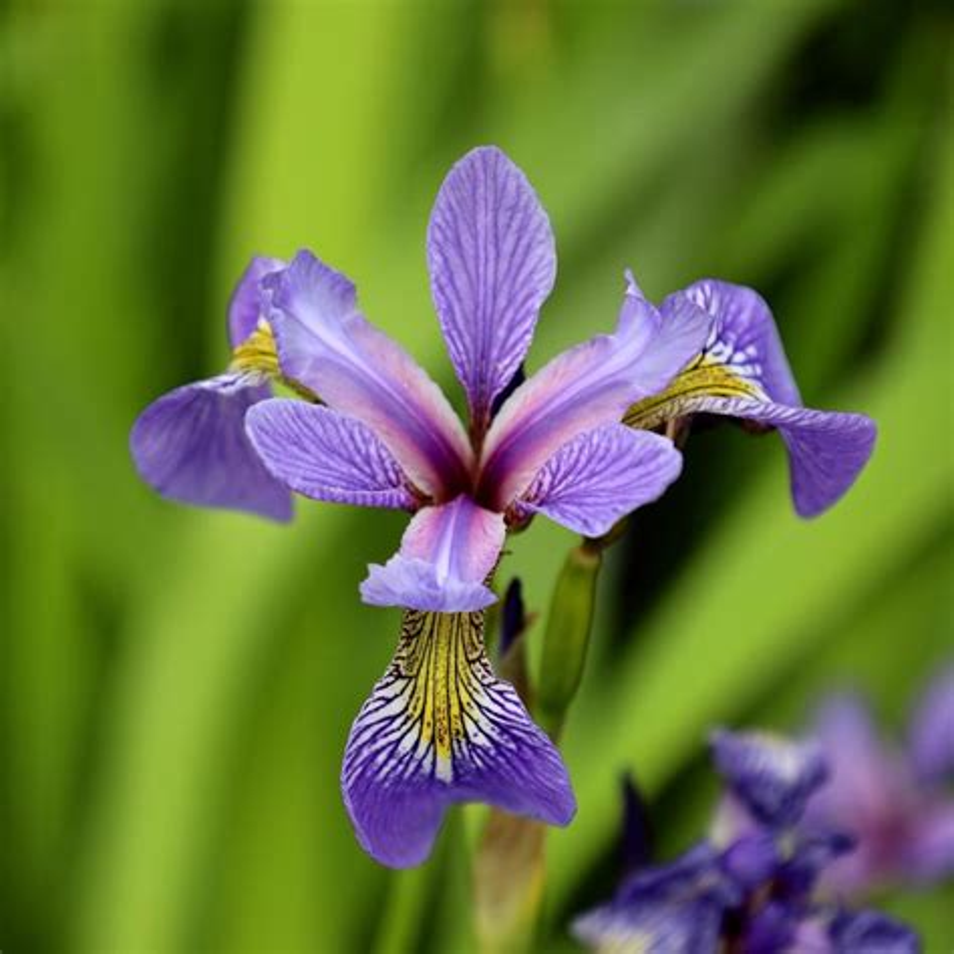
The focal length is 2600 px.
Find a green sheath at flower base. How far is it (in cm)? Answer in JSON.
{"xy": [568, 634], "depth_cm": 26.7}
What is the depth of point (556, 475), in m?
0.257
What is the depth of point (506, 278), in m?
0.268
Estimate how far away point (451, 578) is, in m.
0.243
